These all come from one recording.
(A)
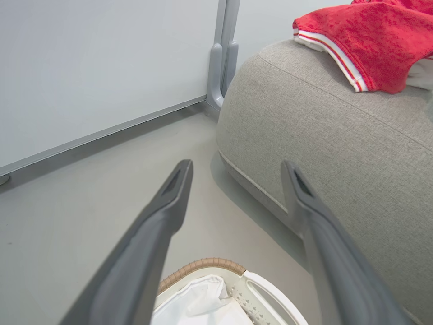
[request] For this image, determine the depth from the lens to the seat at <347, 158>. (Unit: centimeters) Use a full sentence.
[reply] The depth of the seat at <347, 158> is 28.0 cm.
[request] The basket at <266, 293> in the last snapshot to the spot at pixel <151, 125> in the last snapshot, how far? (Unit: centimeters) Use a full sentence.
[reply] As the crow flies, the basket at <266, 293> in the last snapshot to the spot at pixel <151, 125> in the last snapshot is 56.5 cm.
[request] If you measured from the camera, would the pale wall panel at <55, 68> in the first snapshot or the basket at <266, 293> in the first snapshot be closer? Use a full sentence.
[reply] Of the pale wall panel at <55, 68> in the first snapshot and the basket at <266, 293> in the first snapshot, the camera is closer to the basket.
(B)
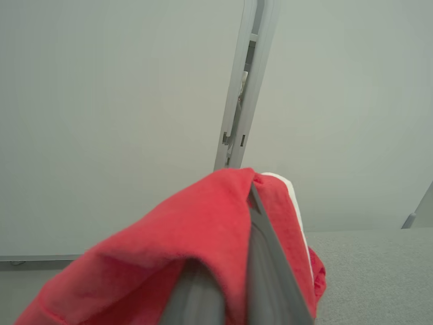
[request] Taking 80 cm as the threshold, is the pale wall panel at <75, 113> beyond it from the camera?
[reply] Nope
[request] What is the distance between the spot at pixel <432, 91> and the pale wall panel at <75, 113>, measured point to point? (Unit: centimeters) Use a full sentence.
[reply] Measured point to point, the spot at pixel <432, 91> and the pale wall panel at <75, 113> are 104.5 cm apart.
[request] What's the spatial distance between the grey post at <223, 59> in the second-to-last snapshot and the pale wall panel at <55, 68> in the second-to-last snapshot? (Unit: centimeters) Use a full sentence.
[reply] In the real scene, the grey post at <223, 59> in the second-to-last snapshot and the pale wall panel at <55, 68> in the second-to-last snapshot are separated by 43.9 cm, point to point.
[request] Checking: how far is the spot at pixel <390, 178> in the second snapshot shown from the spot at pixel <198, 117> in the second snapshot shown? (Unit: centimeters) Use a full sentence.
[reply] The distance from the spot at pixel <390, 178> in the second snapshot shown to the spot at pixel <198, 117> in the second snapshot shown is 75.3 cm.
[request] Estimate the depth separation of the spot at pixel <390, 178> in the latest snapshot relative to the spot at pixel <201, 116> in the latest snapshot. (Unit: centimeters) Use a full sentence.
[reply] Relative to the spot at pixel <201, 116> in the latest snapshot, the spot at pixel <390, 178> in the latest snapshot is further back by 20.1 cm.
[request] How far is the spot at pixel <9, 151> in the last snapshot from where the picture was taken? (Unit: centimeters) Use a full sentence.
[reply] The range from the camera to the spot at pixel <9, 151> in the last snapshot is 52.3 cm.
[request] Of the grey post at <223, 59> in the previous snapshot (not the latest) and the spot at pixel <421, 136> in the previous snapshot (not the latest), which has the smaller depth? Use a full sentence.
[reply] Between the grey post at <223, 59> in the previous snapshot (not the latest) and the spot at pixel <421, 136> in the previous snapshot (not the latest), the one that comes first in depth is the spot at pixel <421, 136> in the previous snapshot (not the latest).
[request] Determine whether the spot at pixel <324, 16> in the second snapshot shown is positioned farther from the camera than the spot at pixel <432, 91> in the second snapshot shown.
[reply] Nope
